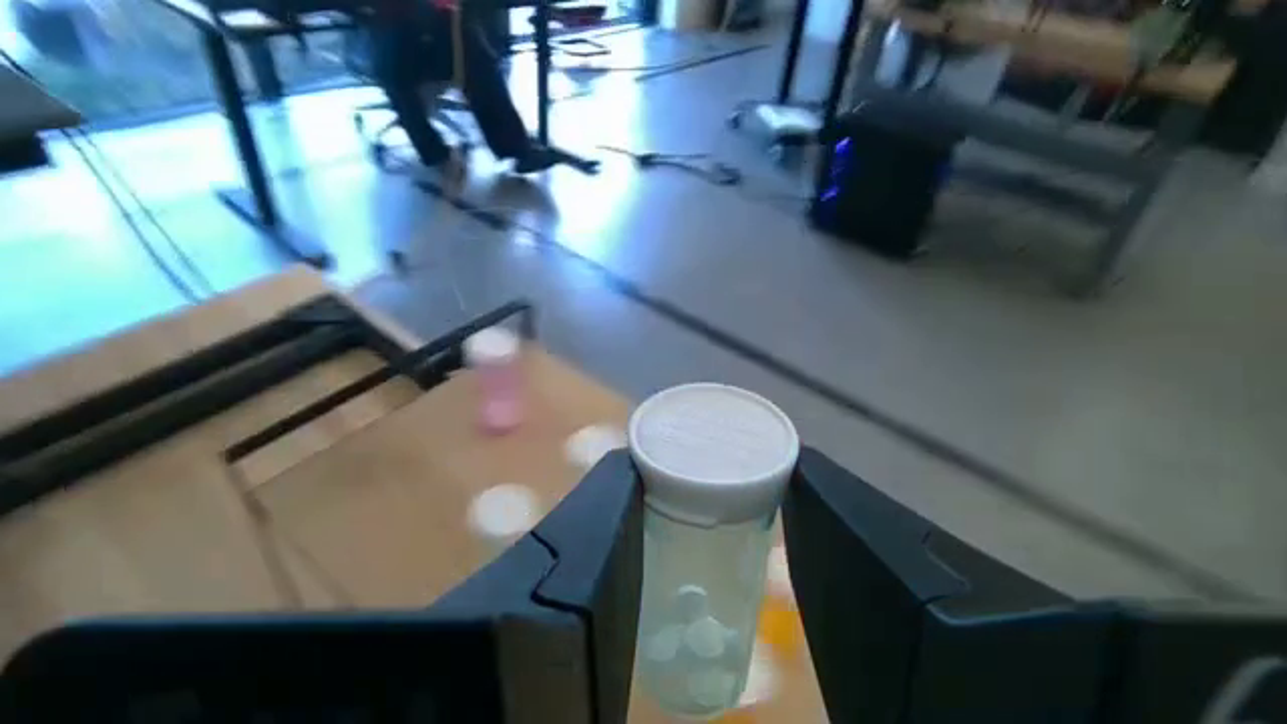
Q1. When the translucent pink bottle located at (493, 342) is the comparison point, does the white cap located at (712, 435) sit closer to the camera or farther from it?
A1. closer

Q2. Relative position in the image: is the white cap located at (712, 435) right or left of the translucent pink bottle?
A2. right

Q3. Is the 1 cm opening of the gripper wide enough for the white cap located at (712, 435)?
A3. no

